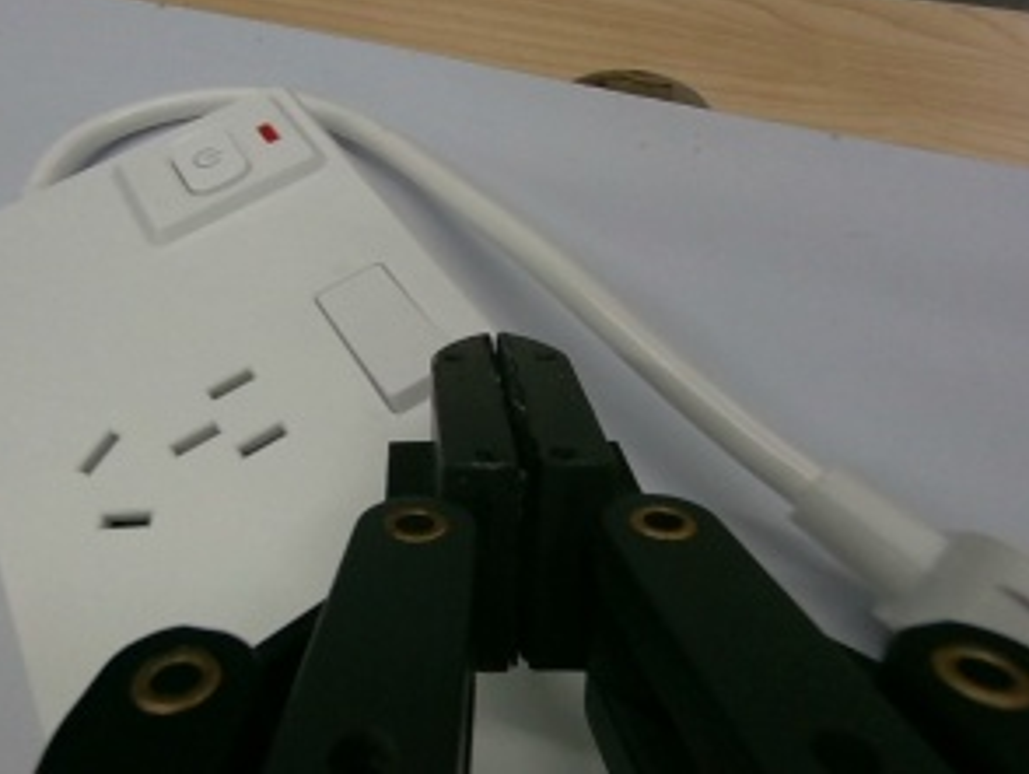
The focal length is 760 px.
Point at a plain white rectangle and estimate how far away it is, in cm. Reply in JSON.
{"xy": [383, 334], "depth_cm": 12.7}
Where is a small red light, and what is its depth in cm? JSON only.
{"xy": [271, 134], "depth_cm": 15.8}
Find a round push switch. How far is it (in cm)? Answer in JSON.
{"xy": [204, 162], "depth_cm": 15.4}
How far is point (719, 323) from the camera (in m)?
0.152
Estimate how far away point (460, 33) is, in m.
0.256
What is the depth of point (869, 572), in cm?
10.2
